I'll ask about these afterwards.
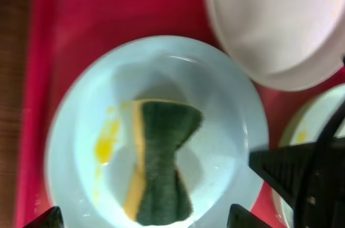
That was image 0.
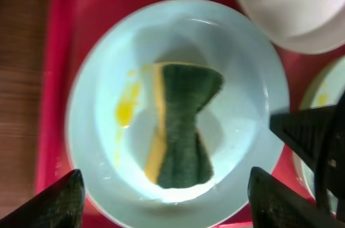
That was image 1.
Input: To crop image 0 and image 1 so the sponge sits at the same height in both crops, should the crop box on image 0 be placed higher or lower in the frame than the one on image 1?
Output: Lower.
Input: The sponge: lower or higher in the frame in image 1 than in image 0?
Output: Higher.
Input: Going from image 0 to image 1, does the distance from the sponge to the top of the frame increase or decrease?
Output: Decrease.
